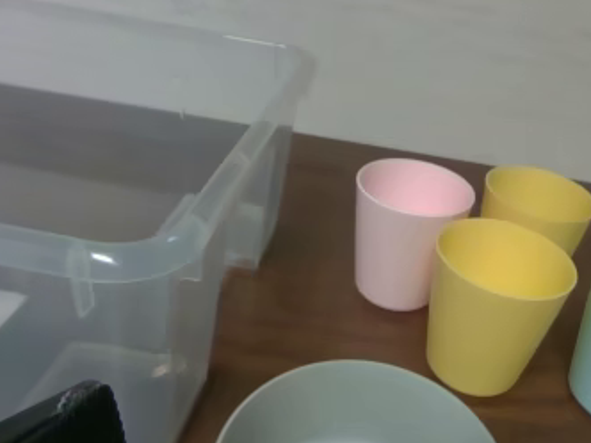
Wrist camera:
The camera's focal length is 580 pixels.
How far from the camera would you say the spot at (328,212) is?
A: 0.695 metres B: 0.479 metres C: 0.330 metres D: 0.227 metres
B
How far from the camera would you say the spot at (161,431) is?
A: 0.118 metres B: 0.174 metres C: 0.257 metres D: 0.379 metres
C
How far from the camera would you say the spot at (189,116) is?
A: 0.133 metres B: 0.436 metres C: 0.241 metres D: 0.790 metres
B
